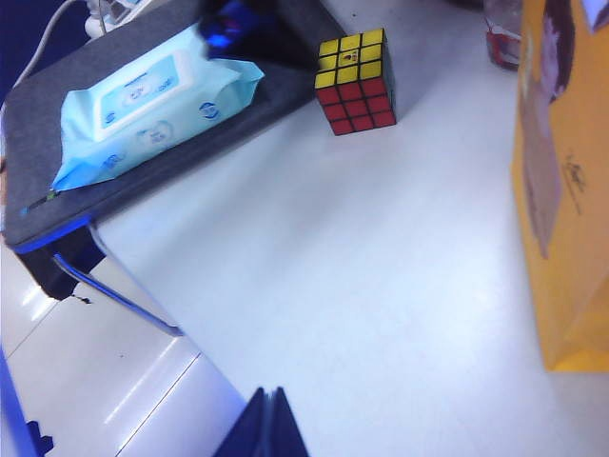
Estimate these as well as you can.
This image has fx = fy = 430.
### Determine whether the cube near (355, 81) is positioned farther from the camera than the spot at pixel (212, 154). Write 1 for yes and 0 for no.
0

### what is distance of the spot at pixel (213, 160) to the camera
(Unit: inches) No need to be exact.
Approximately 18 inches.

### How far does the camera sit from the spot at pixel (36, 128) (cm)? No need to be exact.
Approximately 53 centimetres.

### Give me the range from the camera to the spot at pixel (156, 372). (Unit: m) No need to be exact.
Approximately 1.34 metres.

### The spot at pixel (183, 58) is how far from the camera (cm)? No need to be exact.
Approximately 43 centimetres.

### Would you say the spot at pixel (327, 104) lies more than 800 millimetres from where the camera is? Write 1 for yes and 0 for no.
0

